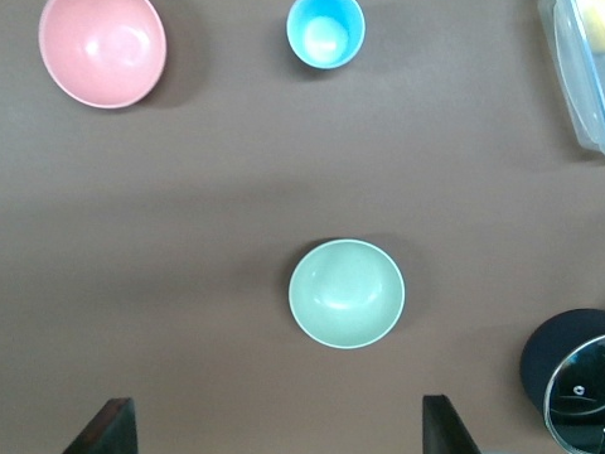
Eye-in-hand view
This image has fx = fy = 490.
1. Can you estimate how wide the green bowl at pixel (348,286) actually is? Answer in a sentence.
In reality, the green bowl at pixel (348,286) is 13.7 cm wide.
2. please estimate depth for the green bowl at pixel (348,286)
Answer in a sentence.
The estimated depth of the green bowl at pixel (348,286) from the camera is 61.6 cm.
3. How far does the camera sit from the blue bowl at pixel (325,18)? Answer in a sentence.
From the lens, the blue bowl at pixel (325,18) is about 53.8 cm away.
